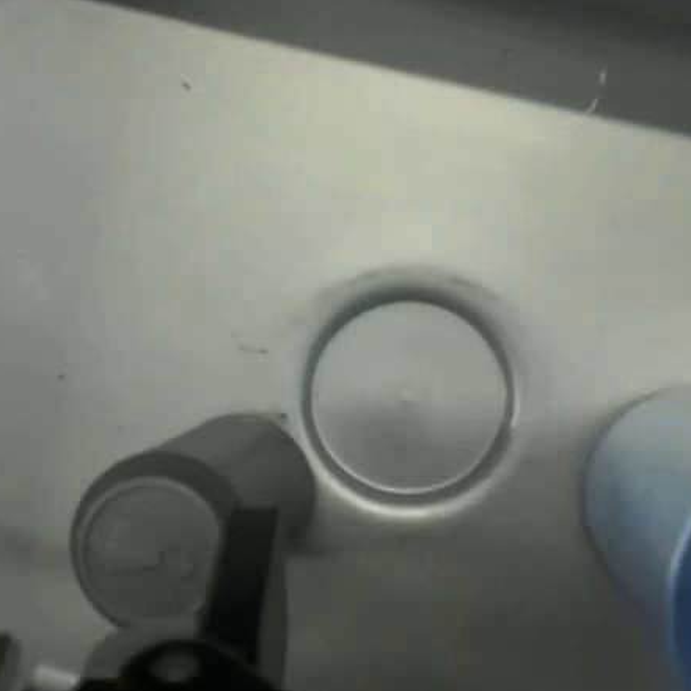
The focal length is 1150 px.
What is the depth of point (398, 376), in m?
0.219
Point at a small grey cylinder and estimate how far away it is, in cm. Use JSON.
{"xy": [159, 501], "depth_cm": 16.5}
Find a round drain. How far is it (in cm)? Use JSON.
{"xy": [410, 379], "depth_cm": 21.9}
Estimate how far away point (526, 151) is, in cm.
21.4
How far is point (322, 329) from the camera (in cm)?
21.9
